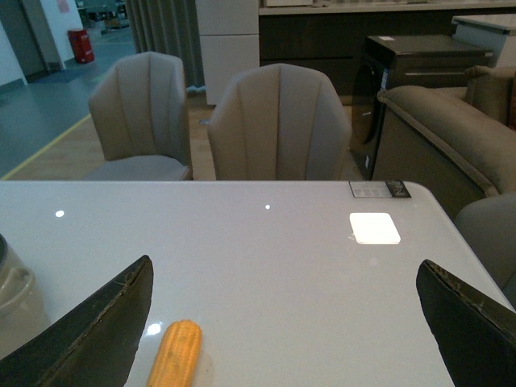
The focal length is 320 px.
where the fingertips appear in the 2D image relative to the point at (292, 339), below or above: Above
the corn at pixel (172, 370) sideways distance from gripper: Left 10.6 cm
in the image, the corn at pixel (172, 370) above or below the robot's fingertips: Below
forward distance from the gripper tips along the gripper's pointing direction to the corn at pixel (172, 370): 14.0 cm
